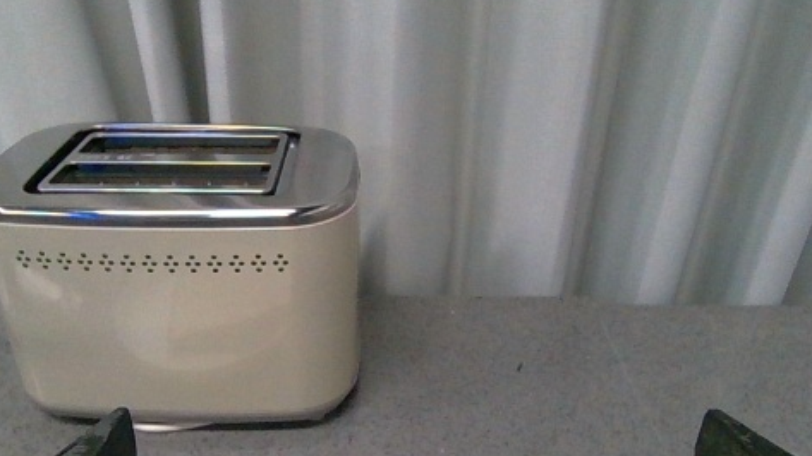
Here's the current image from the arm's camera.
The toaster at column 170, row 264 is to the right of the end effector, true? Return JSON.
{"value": false}
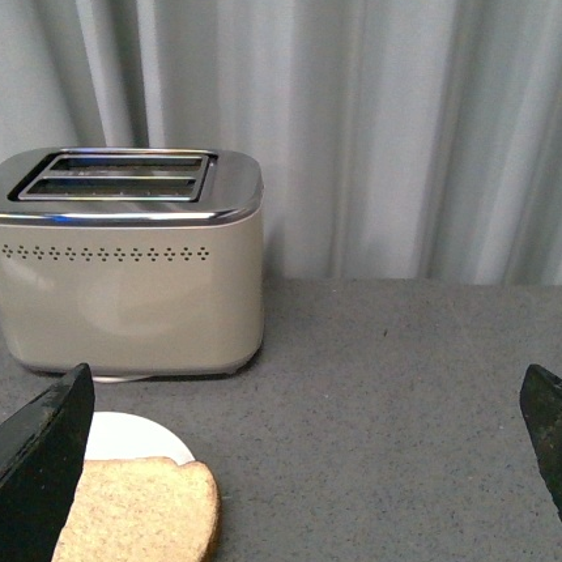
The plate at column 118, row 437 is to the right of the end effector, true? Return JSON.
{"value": false}
